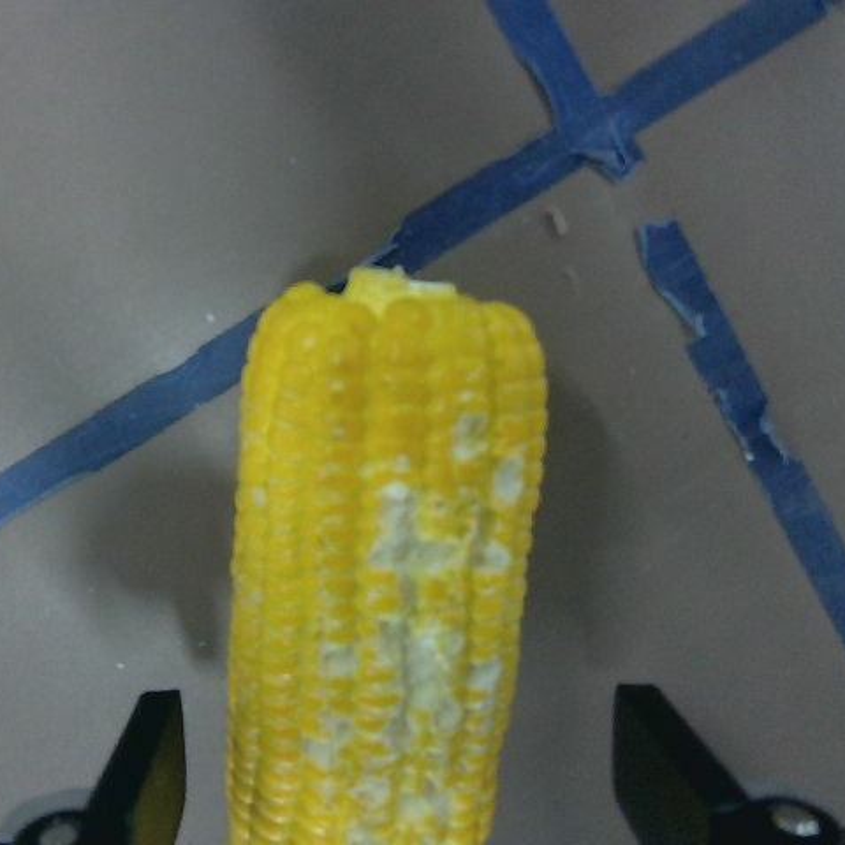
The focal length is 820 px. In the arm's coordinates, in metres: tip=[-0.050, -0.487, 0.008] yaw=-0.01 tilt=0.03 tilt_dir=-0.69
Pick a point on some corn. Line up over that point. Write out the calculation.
Corn: at (393, 432)
Where the gripper would land: (393, 718)
Gap right in the picture ~ -0.003 m
Gap up in the picture ~ 0.061 m
Picture right, in the arm's axes = (cos(yaw), sin(yaw)) = (cos(-0.01), sin(-0.01)) = (1.000, -0.010)
Picture up, in the arm's axes = (-sin(yaw), cos(yaw)) = (0.010, 1.000)
Move = gap right * picture right + gap up * picture up = -0.003 * (1.000, -0.010) + 0.061 * (0.010, 1.000) = (-0.002, 0.061) m
New position = tip + move = (-0.050, -0.487) + (-0.002, 0.061) = (-0.052, -0.426) m
Length of the move = sqrt((-0.002)**2 + 0.061**2) = 0.061 m
Lined up to begin with (within 0.02 m)? 0.061 >= 0.02, so no
